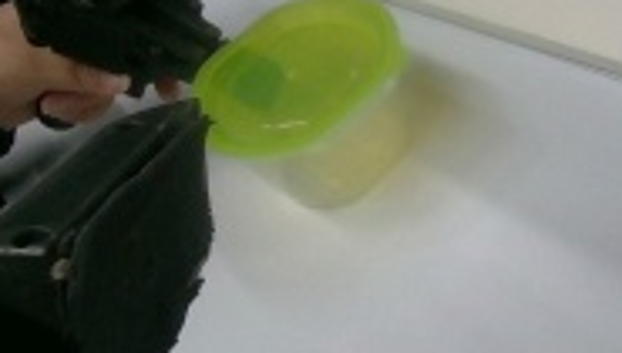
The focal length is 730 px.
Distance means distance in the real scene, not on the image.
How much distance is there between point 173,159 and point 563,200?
0.796 ft

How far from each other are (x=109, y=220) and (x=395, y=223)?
0.872 ft

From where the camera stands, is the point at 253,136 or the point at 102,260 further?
the point at 253,136

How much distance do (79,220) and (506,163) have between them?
0.276 m

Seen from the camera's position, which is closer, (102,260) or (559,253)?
(102,260)

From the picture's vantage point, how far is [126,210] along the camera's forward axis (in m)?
0.076

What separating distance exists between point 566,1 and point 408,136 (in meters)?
0.107

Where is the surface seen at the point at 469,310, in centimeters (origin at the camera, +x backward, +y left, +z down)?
(-28.5, -6.2, 5.2)

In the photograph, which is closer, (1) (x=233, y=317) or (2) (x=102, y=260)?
(2) (x=102, y=260)

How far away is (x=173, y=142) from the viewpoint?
0.087 m

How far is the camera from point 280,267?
0.349m

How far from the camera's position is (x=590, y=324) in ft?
0.844

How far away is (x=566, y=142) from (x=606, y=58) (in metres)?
0.045

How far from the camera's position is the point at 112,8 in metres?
0.377

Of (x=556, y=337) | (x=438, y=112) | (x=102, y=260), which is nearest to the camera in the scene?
(x=102, y=260)

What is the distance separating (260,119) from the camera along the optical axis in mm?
362

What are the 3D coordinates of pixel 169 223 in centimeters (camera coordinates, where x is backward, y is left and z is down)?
(-8.6, 1.5, 0.5)

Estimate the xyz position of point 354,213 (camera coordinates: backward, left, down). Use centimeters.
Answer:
(-34.9, -2.2, 1.7)

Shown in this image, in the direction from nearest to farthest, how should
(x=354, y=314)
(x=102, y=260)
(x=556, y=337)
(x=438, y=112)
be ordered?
1. (x=102, y=260)
2. (x=556, y=337)
3. (x=354, y=314)
4. (x=438, y=112)

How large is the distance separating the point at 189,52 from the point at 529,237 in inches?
7.92

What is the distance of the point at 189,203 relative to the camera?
0.091 metres

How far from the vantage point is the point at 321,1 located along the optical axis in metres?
0.376

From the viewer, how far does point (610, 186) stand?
0.289m
